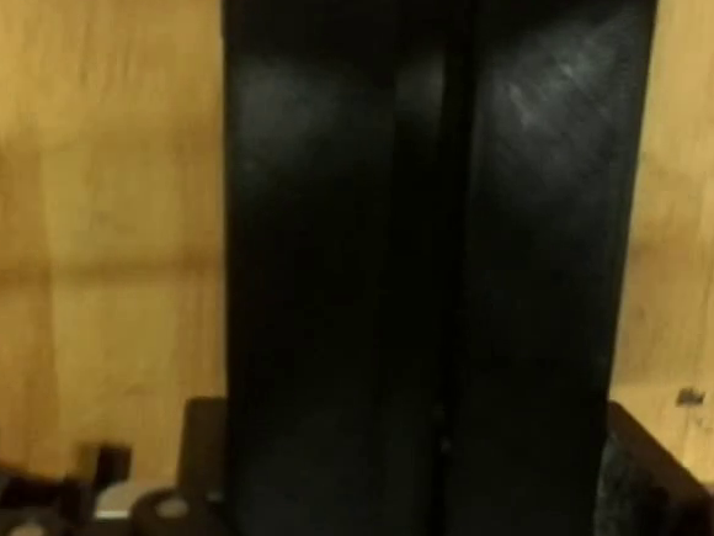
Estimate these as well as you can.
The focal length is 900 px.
For this image, determine the depth of the black bar at 365,258.
Answer:
about 143 mm
Find the real distance, not the image one, between the black bar at 365,258 and the spot at pixel 197,8.
Answer:
about 84 mm
please estimate depth for the spot at pixel 294,116
Answer:
about 137 mm
Need the closer of the spot at pixel 421,462 and the spot at pixel 309,118 to the camera.
Answer:
the spot at pixel 309,118
